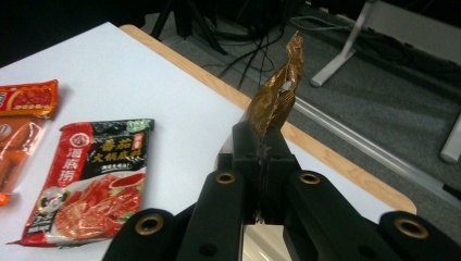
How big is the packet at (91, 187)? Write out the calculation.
Physical size ~ 19.5 cm
Endpoints: (67, 245), (120, 121)
Apparent size = sqrt((120 - 67)**2 + (245 - 121)**2) = 135 px
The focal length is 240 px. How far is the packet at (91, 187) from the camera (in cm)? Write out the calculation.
Distance = focal length * physical size / apparent size = 240 * 19.5 / 135 = 34.7 cm
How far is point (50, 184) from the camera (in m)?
0.338
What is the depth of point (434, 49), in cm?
126.6
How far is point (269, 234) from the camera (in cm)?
28.1
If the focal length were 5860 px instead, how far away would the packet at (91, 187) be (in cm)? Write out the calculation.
Distance = focal length * physical size / apparent size = 5860 * 19.5 / 135 = 846.4 cm
